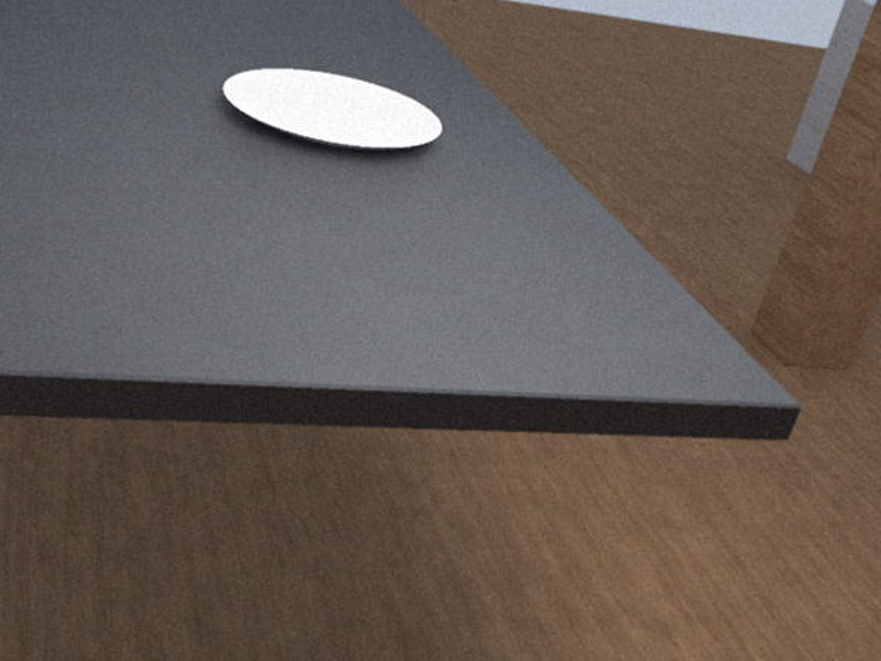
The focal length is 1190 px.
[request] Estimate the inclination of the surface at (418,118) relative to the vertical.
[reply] 66°
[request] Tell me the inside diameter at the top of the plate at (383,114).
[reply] 20.7 centimeters
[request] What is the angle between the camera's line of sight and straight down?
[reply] 64°
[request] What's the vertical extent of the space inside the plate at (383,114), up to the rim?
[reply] 1.3 centimeters
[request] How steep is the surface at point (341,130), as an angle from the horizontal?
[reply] 0°
